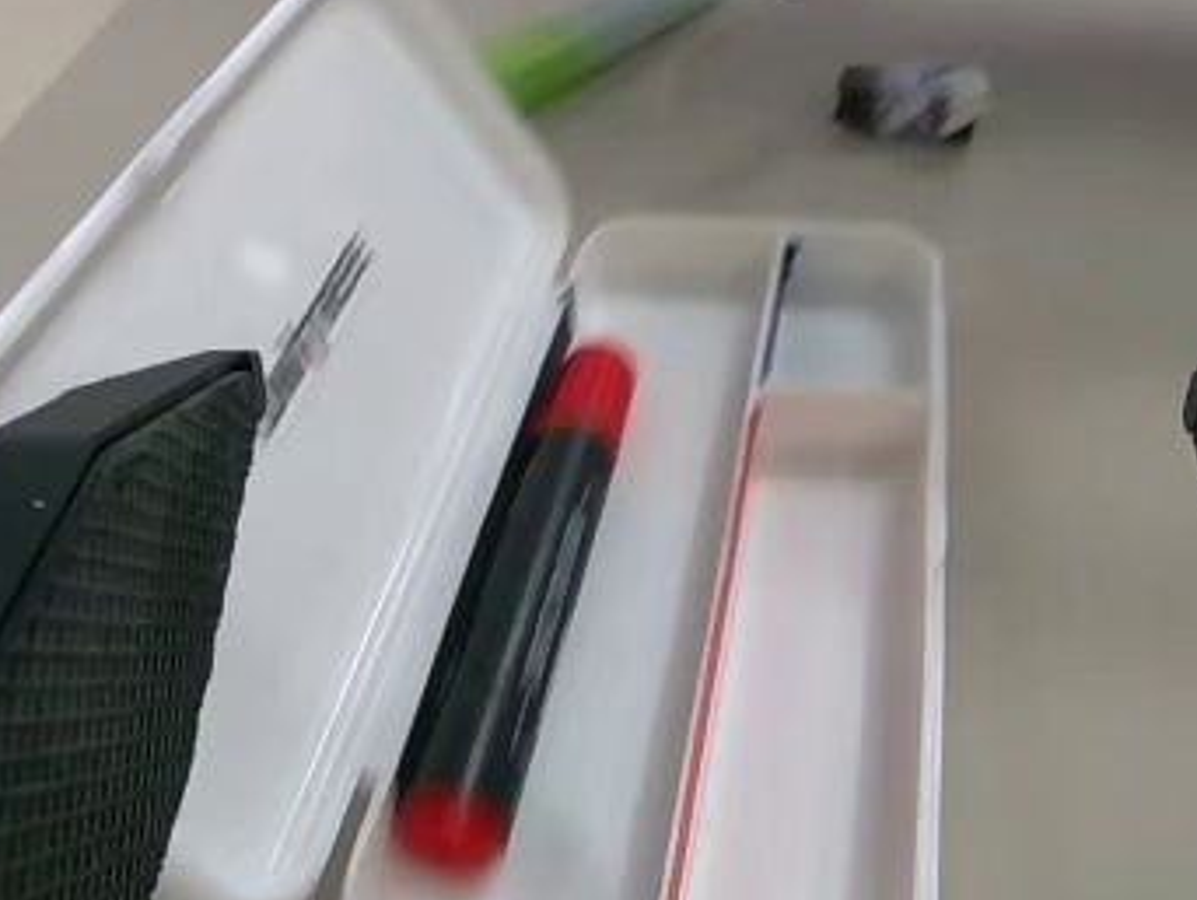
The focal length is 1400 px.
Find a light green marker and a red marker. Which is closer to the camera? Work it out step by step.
Light green marker: pixel (561, 50), depth ≈ 39.9 cm
Red marker: pixel (463, 796), depth ≈ 19.6 cm
Comparison: 19.6 < 39.9
Answer: red marker
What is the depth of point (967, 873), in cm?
19.2
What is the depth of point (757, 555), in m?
0.249
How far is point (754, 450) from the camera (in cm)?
26.4
